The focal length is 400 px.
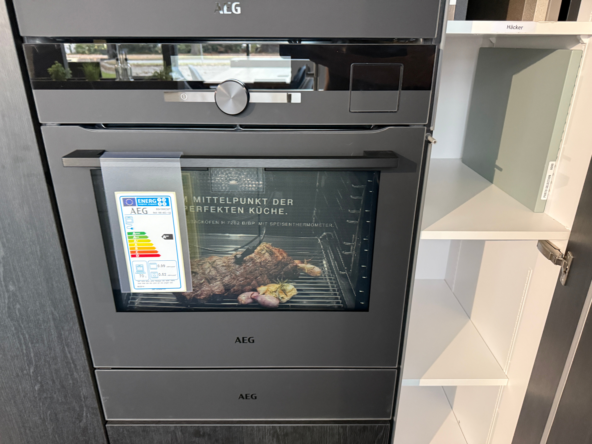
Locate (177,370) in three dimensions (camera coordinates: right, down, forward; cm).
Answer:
(-26, 32, 87)

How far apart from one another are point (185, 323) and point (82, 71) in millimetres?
503

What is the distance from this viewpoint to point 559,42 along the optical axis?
801 mm

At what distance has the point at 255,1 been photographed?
0.63 metres

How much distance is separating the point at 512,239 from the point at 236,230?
0.54 meters

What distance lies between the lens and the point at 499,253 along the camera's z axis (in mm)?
1048

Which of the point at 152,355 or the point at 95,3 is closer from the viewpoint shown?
the point at 95,3

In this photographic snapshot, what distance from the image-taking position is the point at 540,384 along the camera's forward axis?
33.2 inches

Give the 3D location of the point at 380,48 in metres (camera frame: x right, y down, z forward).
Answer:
(0.14, -0.28, 0.64)

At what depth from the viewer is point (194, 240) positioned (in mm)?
769

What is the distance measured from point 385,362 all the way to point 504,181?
52cm

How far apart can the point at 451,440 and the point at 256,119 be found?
111 centimetres

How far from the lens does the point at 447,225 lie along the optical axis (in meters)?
0.79

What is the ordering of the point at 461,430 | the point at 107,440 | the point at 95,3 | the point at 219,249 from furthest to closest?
1. the point at 461,430
2. the point at 107,440
3. the point at 219,249
4. the point at 95,3

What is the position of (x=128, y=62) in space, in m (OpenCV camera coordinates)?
(-0.27, -0.26, 0.65)

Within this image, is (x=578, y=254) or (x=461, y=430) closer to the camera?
(x=578, y=254)

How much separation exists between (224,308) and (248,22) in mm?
536

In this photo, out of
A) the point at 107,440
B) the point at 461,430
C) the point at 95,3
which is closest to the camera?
the point at 95,3

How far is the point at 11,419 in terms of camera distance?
90 centimetres

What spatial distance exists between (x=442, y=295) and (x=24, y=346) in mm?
1144

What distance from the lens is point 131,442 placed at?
92 centimetres

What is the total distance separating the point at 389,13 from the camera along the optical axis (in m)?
0.63

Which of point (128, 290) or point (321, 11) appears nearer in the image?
point (321, 11)
